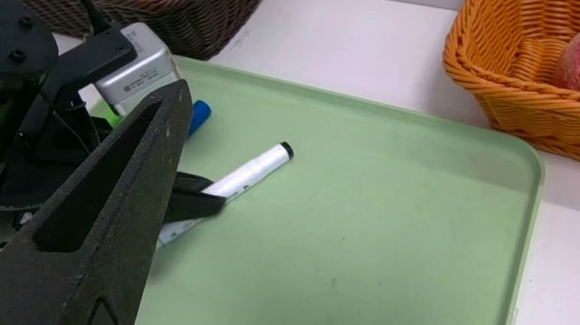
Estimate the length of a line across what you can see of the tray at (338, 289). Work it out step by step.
Actual size ≈ 22.3 cm
Edge pixels: (197, 226), (519, 280)
Size in pixels = √((519 - 197)² + (280 - 226)²) = 326 px
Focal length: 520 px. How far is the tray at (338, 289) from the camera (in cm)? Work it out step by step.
Distance from the camera = focal length · actual size / size in pixels = 520 · 22.3 / 326 = 35.6 cm
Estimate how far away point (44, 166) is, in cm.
25.9
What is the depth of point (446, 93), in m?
0.449
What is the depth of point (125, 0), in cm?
42.2
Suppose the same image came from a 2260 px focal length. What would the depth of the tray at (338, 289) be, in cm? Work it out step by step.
Distance from the camera = focal length · actual size / size in pixels = 2260 · 22.3 / 326 = 154.6 cm
